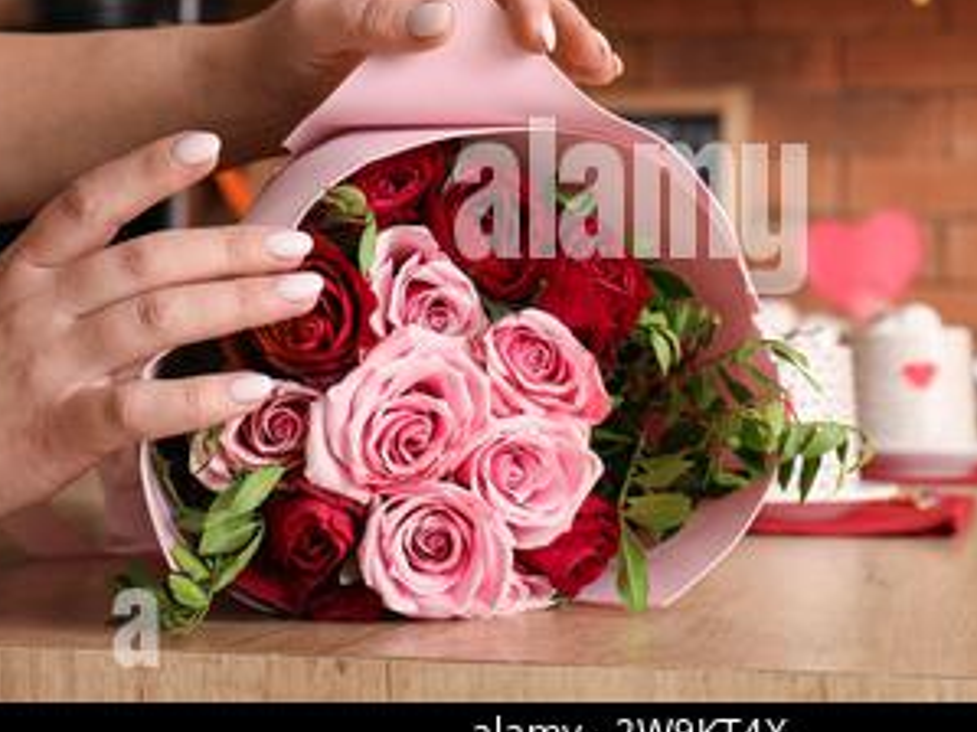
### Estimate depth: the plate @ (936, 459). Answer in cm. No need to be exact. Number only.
229

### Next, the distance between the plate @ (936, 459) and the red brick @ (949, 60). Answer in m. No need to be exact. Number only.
1.16

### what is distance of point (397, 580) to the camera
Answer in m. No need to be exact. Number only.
1.52

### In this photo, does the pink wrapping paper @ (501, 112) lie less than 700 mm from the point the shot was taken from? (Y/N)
N.

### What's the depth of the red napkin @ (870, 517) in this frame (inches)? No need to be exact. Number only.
74

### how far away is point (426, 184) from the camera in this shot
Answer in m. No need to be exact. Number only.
1.55

